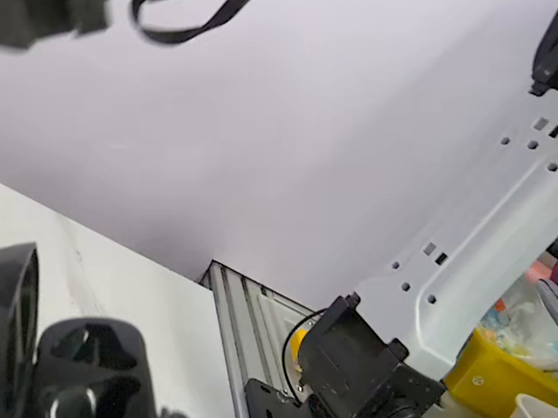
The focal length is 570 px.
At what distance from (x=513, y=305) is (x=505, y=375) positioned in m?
0.088

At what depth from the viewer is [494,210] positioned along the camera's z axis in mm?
437

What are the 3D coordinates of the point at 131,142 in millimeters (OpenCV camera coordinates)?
(-185, -77, 711)

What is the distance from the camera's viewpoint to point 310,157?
772 millimetres

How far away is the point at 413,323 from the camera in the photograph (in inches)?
17.32

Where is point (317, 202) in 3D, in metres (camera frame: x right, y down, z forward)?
(0.040, -0.011, 0.799)

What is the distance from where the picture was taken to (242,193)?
0.772 meters

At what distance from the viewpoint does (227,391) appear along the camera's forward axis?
577 millimetres

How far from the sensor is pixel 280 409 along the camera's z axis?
1.944 feet

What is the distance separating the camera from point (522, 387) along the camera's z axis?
0.872 metres

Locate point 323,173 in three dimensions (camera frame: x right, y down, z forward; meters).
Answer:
(0.047, -0.045, 0.785)

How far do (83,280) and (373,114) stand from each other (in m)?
0.404

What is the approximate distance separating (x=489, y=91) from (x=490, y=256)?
1.317 feet

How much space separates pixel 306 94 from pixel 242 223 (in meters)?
0.177

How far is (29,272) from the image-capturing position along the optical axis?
0.314 ft

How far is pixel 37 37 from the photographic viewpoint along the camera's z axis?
0.194m

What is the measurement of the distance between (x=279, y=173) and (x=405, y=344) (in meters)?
0.362

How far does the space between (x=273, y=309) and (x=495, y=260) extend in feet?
1.278
